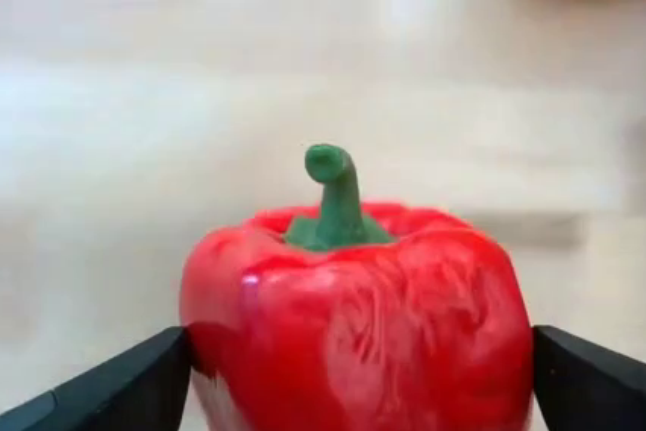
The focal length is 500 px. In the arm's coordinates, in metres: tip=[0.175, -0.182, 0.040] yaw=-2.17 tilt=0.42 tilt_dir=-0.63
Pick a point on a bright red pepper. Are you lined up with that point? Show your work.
Bright red pepper: pixel (358, 402)
Spot straight below the gripper: (375, 357)
Gap right in the image ≈ -0.006 m
Gap up in the image ≈ -0.005 m
Image right, in the arm's axes = (cos(yaw), sin(yaw)) = (cos(-2.17), sin(-2.17)) = (-0.564, -0.826)
Image up, in the arm's axes = (-sin(yaw), cos(yaw)) = (0.826, -0.564)
Move = gap right × image right + gap up × image up = -0.006 × (-0.564, -0.826) + (-0.005) × (0.826, -0.564) = (-0.001, 0.008) m
Goal = tip + move = (0.175, -0.182) + (-0.001, 0.008) = (0.174, -0.174) m
Length of the move = √((-0.001)² + 0.008²) = 0.008 m
Lined up (within 0.02 m)? 0.008 < 0.02, so yes
